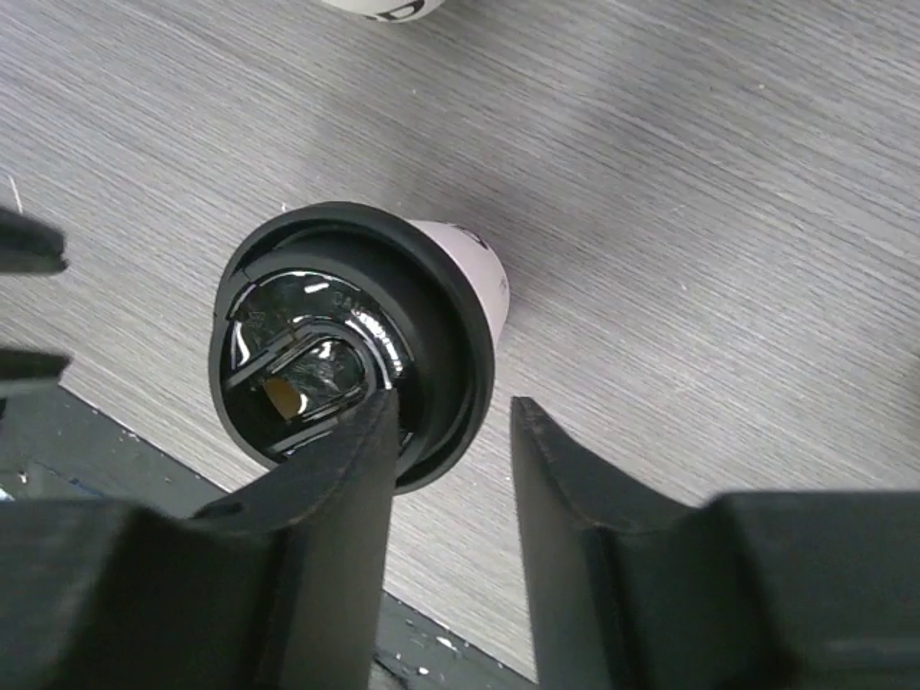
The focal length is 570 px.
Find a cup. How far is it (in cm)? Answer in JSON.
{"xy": [350, 301], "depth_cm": 14.5}
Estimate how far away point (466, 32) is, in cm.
23.6
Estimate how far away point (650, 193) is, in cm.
23.6
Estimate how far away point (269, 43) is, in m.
0.26
